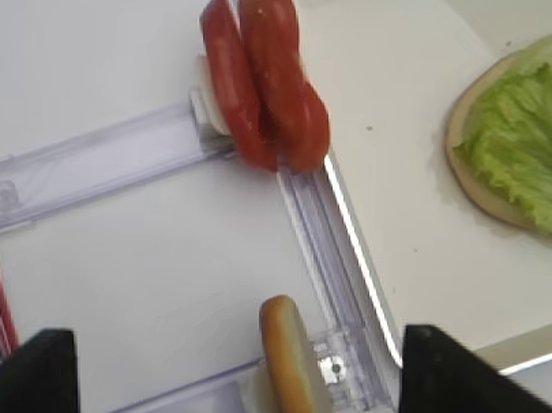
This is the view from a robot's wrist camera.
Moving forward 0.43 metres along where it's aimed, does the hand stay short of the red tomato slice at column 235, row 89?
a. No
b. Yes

a

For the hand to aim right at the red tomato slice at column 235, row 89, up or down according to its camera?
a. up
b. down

a

